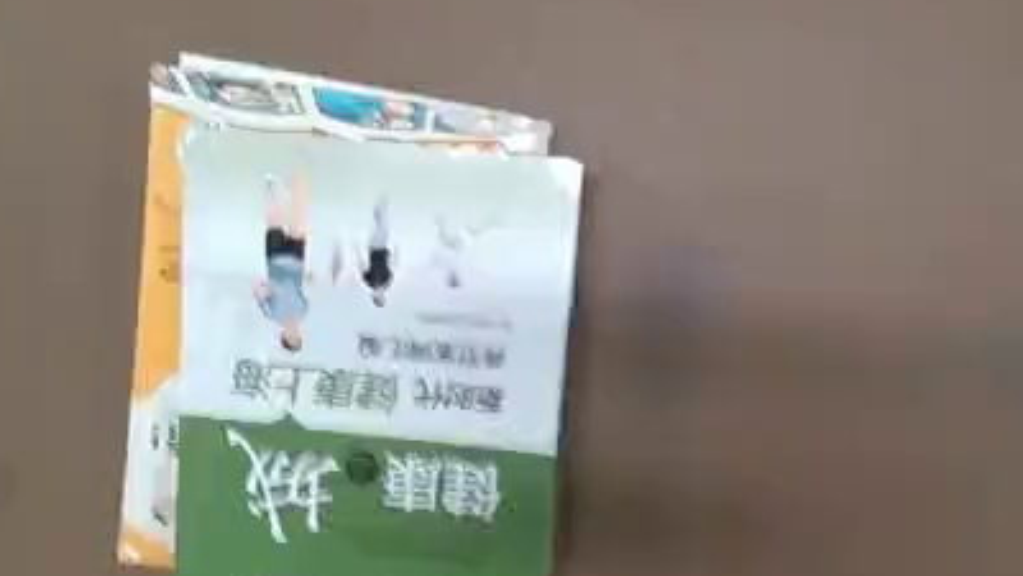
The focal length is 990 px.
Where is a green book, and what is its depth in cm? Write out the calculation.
Location: (377, 290)
Edge pixels: (181, 390), (558, 420)
Span in the image = √((558 - 181)² + (420 - 390)²) = 378 px
Physical span ≈ 17.3 cm
Depth = focal length · physical span / span in the image = 990 · 17.3 / 378 = 45.3 cm
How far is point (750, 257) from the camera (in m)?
0.457
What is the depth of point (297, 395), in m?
0.446
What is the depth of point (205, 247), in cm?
43.8
